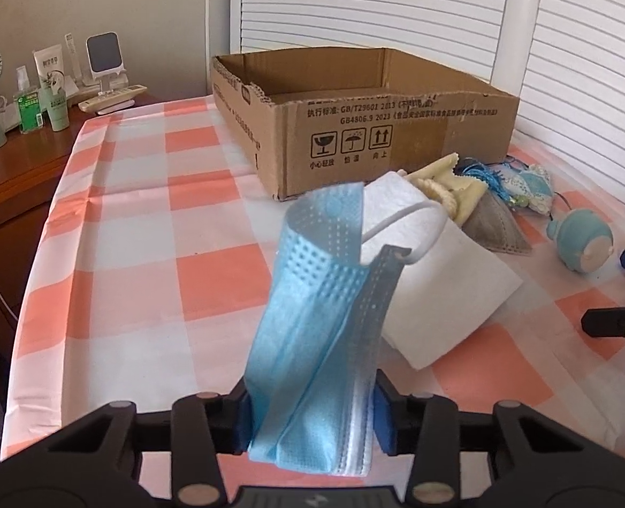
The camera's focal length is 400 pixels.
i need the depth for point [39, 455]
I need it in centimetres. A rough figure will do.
6 cm
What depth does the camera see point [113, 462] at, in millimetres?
63 mm
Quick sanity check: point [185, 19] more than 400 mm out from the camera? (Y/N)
Y
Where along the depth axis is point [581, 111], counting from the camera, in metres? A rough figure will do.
0.45 m
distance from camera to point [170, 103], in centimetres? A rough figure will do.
49 cm
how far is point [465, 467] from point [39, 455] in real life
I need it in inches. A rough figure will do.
6 in
